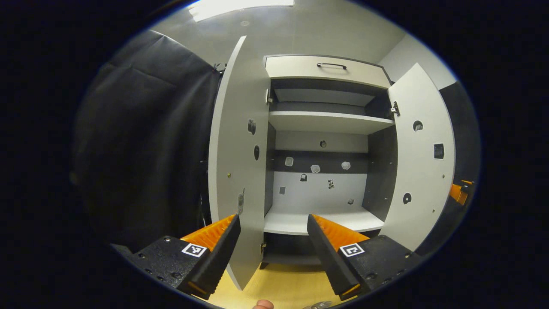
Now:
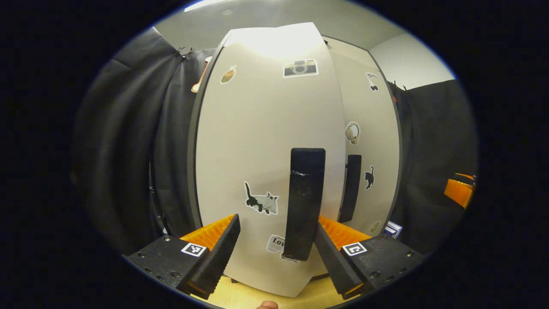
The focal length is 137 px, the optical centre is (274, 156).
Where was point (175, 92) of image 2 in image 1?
hidden
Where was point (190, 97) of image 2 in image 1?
hidden
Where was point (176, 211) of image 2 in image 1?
hidden
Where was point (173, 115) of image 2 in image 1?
hidden
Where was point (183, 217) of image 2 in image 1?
hidden
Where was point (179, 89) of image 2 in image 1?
hidden
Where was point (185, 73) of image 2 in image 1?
hidden
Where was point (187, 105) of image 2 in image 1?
hidden
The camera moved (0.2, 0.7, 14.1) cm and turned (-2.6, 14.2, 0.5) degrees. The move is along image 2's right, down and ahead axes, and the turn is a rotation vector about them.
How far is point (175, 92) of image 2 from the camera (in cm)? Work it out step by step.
In image 1: hidden, so can't triangulate
Depth ≈ 52.5 cm
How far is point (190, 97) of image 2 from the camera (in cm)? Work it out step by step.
In image 1: hidden, so can't triangulate
Depth ≈ 54.0 cm
